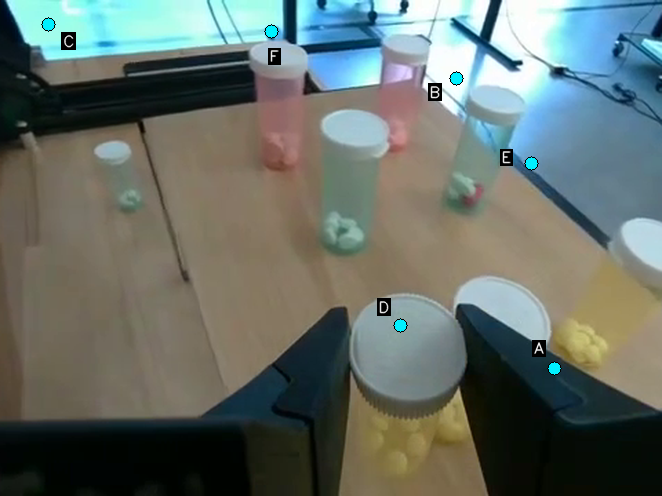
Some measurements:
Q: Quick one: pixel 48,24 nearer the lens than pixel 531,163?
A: Nope
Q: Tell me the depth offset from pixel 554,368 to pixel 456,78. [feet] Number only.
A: 8.3
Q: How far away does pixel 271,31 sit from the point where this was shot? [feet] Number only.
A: 9.3
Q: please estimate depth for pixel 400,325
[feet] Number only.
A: 0.3
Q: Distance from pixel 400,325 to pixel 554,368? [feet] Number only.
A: 0.1
